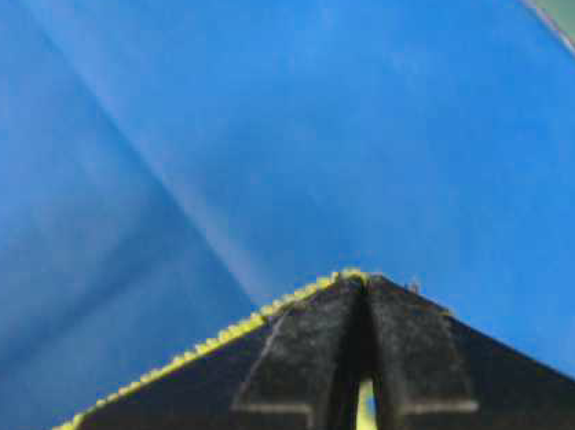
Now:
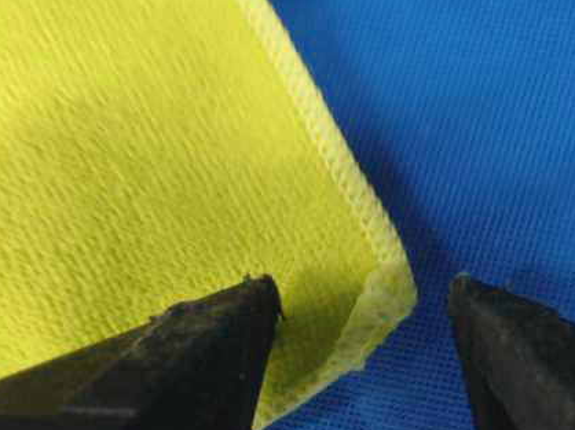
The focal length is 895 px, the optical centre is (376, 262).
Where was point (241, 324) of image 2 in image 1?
on the gripper
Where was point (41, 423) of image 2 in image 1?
on the gripper
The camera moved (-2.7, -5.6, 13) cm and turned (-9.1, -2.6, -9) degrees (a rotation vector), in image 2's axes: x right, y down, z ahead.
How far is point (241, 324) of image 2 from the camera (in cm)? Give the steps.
Same point in image 1: it moves with the camera, so can't triangulate
Estimated depth ≈ 12.7 cm
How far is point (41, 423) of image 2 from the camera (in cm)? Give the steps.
Same point in image 1: it moves with the camera, so can't triangulate
Estimated depth ≈ 8.4 cm
